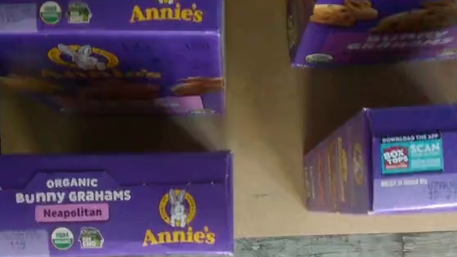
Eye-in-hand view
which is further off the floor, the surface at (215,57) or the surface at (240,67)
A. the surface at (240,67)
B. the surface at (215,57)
B.
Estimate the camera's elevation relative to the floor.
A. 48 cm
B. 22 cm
A.
